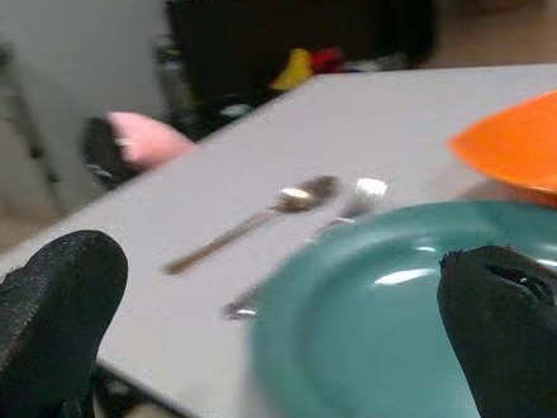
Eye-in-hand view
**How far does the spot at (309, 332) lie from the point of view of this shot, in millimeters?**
Depth: 303mm.

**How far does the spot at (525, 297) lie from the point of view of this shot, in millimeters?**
Depth: 76mm.

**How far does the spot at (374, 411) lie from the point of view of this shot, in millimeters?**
Depth: 256mm.

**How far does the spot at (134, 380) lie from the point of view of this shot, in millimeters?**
Depth: 326mm.

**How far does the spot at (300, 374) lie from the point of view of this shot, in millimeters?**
Depth: 266mm.

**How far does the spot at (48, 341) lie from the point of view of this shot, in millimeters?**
Depth: 68mm.

